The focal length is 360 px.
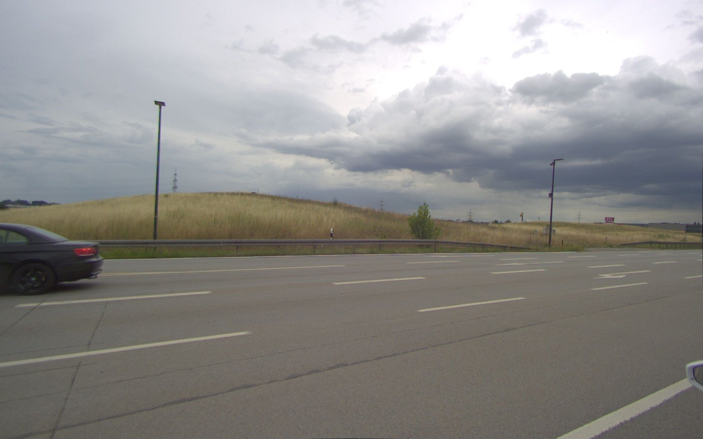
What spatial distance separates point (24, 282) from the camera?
7053 mm

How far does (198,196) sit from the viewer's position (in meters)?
40.2

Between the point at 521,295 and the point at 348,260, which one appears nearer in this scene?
the point at 521,295

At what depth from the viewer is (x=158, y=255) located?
15.7m

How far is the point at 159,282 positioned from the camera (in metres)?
8.40

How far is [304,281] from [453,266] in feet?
20.6

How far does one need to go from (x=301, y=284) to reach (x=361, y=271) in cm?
299

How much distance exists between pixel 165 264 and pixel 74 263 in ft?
15.2

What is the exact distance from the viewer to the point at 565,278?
10.5m

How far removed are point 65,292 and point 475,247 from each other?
21461 mm

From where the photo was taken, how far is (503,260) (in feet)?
52.2

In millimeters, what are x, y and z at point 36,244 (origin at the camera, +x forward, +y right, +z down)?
(7049, -6208, 427)

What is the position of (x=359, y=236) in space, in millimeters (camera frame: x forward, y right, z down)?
(25308, 326, 972)

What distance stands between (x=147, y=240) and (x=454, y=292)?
563 inches

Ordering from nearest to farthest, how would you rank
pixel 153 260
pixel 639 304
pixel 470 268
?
pixel 639 304 < pixel 470 268 < pixel 153 260

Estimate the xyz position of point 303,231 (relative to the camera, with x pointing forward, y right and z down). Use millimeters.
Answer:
(23645, -3307, 553)

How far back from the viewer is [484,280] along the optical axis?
32.4ft

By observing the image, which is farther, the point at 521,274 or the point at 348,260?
the point at 348,260

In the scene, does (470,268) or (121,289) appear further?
(470,268)

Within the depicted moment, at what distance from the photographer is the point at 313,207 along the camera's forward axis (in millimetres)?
33812

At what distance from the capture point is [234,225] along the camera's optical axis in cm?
2322

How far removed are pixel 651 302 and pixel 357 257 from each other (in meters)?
10.2

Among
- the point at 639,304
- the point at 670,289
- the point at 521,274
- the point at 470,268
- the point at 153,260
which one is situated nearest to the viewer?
the point at 639,304
